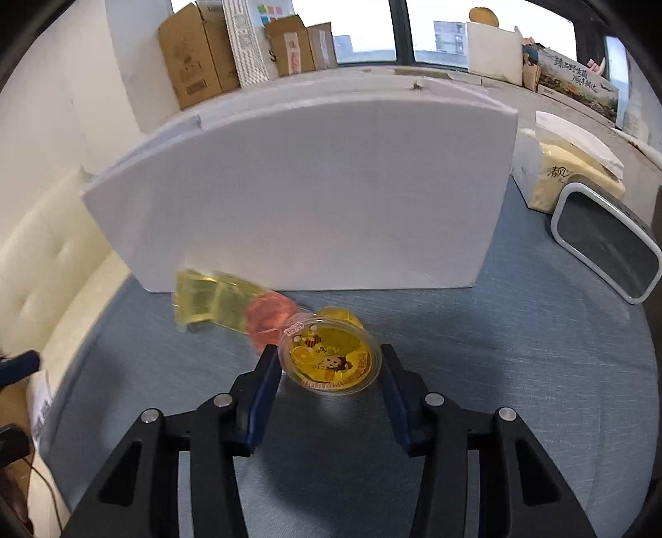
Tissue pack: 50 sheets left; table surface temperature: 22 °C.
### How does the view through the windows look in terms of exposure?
Very bright, overexposed

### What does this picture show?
A two-jawed gripper reaches towards a small round container with a yellow label on a blue-grey table, with a large white panel or box, a tissue pack and cardboard boxes by a window behind it.

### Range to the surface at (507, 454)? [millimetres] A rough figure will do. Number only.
46

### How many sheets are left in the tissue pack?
50 sheets

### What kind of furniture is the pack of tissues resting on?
A table

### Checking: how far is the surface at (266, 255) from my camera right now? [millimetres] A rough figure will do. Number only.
155

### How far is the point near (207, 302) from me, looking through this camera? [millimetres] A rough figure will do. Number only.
161

